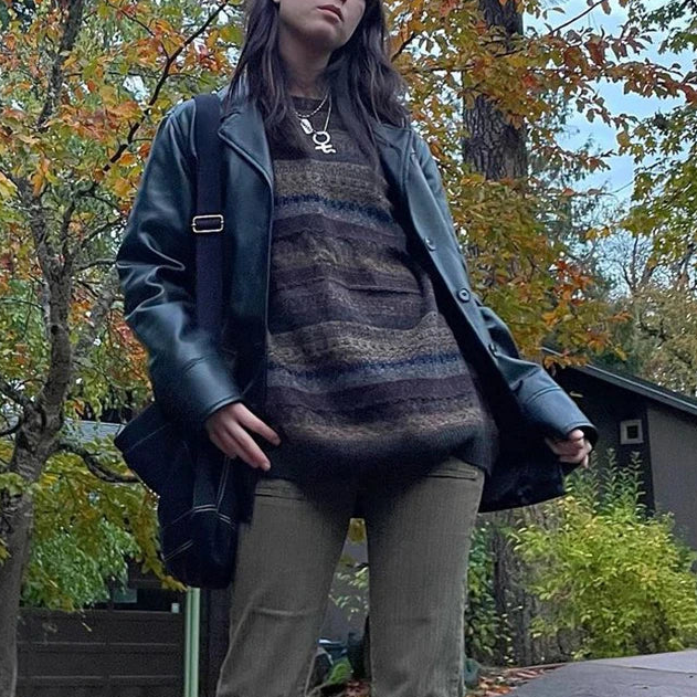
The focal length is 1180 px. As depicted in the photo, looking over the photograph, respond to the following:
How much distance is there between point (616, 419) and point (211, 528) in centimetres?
2032

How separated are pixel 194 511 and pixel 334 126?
85 cm

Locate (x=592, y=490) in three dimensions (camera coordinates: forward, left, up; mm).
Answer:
(13200, -2737, -1599)

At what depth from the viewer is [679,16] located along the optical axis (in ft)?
49.2

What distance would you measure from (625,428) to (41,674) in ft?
37.5

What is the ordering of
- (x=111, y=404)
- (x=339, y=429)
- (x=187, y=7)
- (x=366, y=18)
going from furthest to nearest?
(x=111, y=404) > (x=187, y=7) > (x=366, y=18) > (x=339, y=429)

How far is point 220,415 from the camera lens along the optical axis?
1969mm

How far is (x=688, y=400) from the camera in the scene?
20978mm

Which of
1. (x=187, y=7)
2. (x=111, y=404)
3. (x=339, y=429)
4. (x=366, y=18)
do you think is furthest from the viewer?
(x=111, y=404)

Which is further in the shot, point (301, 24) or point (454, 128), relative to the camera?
point (454, 128)

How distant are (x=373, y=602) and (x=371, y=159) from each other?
87cm

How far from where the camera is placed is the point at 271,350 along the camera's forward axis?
2.09 metres

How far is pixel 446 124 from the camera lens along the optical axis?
728cm

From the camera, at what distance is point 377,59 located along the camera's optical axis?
2.50 m

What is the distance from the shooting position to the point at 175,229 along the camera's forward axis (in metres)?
2.21

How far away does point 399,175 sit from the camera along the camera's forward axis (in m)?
2.36

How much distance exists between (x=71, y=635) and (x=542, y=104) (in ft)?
37.1

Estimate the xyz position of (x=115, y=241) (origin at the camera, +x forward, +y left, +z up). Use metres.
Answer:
(7.72, 1.53, 0.70)

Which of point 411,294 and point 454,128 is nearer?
point 411,294

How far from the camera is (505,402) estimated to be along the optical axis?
2257 mm

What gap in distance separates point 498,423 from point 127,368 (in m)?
5.80

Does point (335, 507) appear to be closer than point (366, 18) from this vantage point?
Yes

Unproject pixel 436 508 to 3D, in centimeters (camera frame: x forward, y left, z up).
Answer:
(206, -15, -28)
